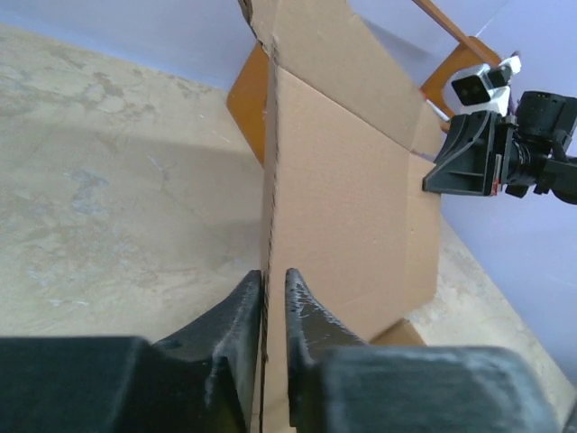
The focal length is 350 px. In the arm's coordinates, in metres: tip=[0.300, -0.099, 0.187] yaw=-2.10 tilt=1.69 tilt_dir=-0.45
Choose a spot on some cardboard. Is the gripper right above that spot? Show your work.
Cardboard: at (349, 218)
Where the gripper would land: (150, 418)
Offset right in the picture ~ 0.076 m
Offset up in the picture ~ 0.112 m
Picture right, in the arm's axes = (cos(yaw), sin(yaw)) = (cos(-2.10), sin(-2.10)) = (-0.505, -0.863)
Picture up, in the arm's axes = (-sin(yaw), cos(yaw)) = (0.863, -0.505)
Move = offset right * picture right + offset up * picture up = 0.076 * (-0.505, -0.863) + 0.112 * (0.863, -0.505) = (0.058, -0.122) m
Goal = tip + move = (0.300, -0.099) + (0.058, -0.122) = (0.358, -0.221) m
Distance to move = sqrt(0.058**2 + (-0.122)**2) = 0.135 m
Lined up (within 0.02 m)? 0.135 >= 0.02, so no
